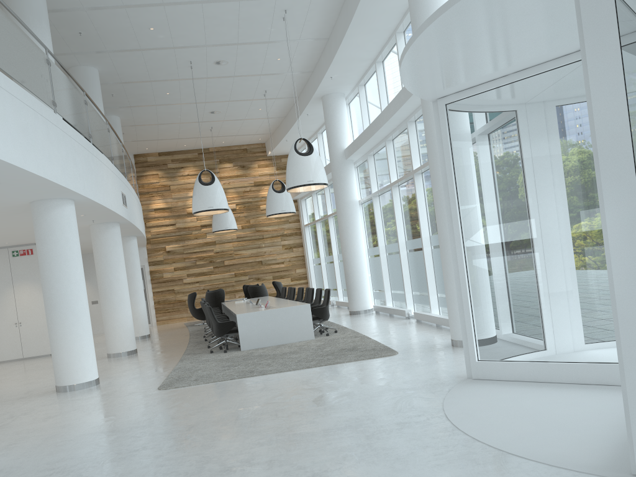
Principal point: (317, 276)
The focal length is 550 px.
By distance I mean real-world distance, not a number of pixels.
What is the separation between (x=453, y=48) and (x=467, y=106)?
137 cm

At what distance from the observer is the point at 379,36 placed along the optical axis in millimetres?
11743

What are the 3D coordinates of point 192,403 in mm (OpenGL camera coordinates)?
(-1542, -1562, -6787)

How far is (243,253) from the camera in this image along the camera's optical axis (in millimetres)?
22109

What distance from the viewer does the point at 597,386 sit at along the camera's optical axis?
520cm

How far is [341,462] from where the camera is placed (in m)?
4.11

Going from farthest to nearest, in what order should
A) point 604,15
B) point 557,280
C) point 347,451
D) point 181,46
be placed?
point 181,46
point 557,280
point 347,451
point 604,15

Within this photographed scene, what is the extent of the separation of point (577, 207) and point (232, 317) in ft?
43.4

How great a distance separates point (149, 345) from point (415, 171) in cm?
809

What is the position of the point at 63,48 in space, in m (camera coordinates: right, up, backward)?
(-5.36, 4.79, -11.57)

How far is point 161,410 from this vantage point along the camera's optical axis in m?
6.61

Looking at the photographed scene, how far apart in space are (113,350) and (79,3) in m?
7.16

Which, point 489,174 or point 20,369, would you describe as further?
point 20,369

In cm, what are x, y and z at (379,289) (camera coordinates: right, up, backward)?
(174, -37, -1565)

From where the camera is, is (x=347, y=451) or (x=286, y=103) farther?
(x=286, y=103)

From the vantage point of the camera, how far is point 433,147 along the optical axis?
26.8 feet

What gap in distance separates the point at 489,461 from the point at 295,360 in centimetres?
537

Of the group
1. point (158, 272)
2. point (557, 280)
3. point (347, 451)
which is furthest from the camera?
point (158, 272)

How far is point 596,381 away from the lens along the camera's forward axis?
5.25 metres

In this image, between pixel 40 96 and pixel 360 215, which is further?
pixel 360 215

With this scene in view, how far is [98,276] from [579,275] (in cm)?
1057

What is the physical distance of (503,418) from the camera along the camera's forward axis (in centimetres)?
463

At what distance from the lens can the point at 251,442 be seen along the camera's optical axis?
4887mm
